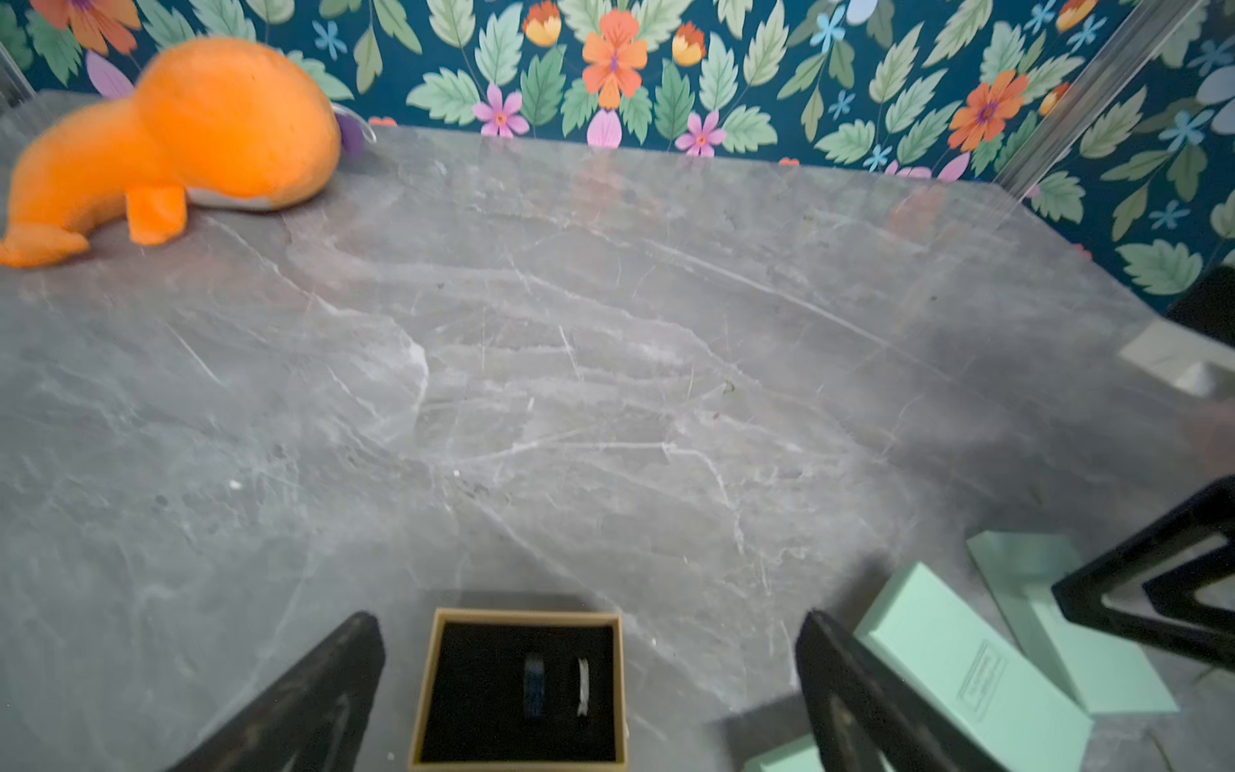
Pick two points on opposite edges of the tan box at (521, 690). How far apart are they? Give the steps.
Actual size ~ 7.5 cm
Edges: (421, 690), (624, 690)
Apparent size = 624 - 421 = 203 px
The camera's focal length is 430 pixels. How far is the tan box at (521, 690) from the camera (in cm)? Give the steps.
Distance = focal length * actual size / apparent size = 430 * 7.5 / 203 = 15.9 cm
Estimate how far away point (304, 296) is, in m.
0.298
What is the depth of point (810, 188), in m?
0.519
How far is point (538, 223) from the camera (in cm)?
39.0
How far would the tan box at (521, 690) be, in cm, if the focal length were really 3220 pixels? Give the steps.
Distance = focal length * actual size / apparent size = 3220 * 7.5 / 203 = 119.0 cm
